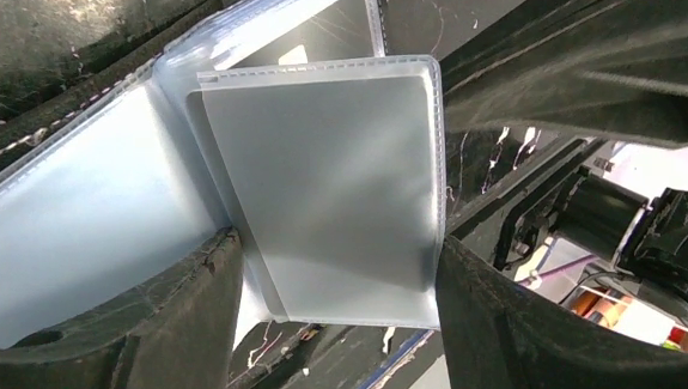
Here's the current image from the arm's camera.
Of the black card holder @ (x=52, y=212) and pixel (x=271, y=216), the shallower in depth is the black card holder @ (x=52, y=212).
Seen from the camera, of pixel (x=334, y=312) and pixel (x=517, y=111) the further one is pixel (x=334, y=312).
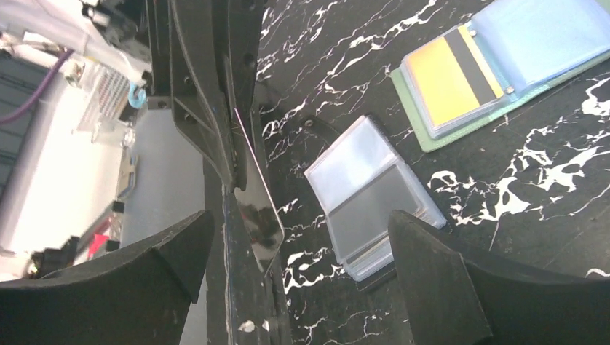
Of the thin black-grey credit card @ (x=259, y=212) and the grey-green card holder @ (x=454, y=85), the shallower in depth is the thin black-grey credit card.
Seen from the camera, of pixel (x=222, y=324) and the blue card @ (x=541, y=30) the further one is pixel (x=222, y=324).
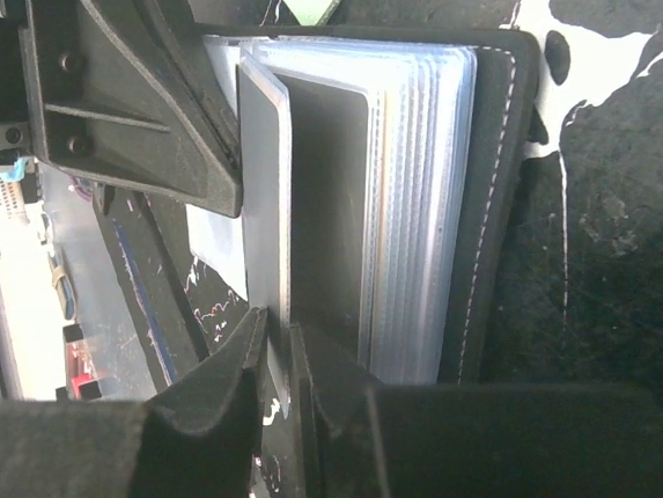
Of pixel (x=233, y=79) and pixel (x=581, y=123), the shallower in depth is pixel (x=581, y=123).
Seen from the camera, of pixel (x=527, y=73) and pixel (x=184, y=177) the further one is pixel (x=184, y=177).
